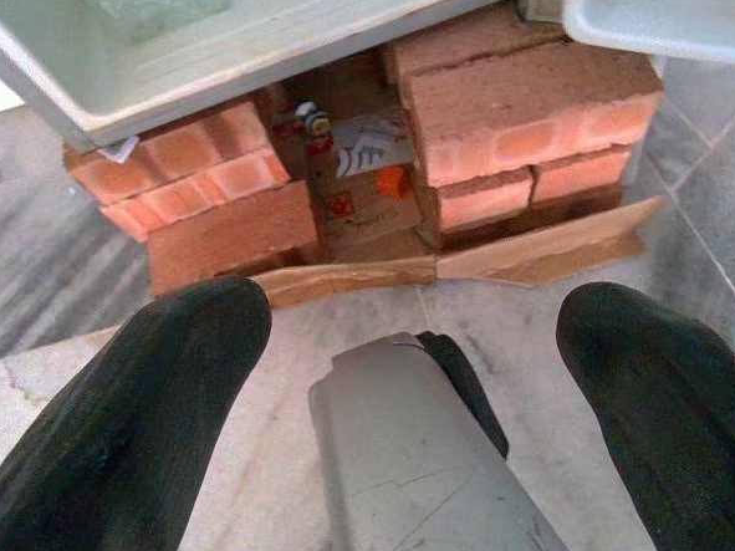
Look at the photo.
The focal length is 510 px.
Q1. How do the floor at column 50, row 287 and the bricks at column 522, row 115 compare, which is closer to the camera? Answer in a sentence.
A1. The nearer to the camera, of the floor at column 50, row 287 and the bricks at column 522, row 115, is the bricks.

